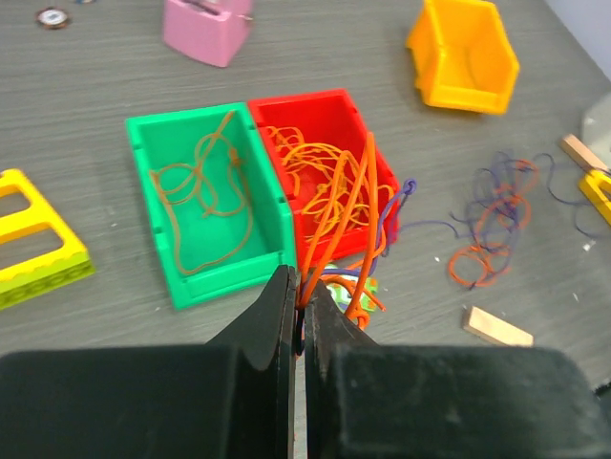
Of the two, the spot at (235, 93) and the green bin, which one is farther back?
spot at (235, 93)
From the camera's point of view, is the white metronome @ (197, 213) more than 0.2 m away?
white metronome not found
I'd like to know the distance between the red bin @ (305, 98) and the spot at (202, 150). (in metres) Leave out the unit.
0.126
